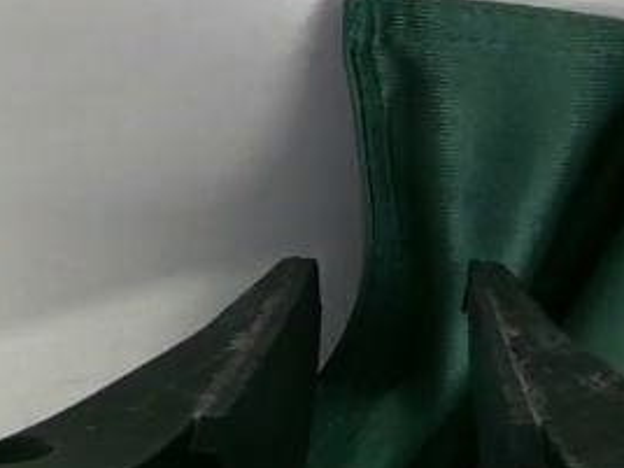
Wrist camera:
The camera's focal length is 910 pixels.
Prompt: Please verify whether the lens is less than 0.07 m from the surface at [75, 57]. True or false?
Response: false

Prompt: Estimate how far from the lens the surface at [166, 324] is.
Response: 0.168 m

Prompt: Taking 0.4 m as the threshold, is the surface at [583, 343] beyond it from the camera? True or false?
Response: false

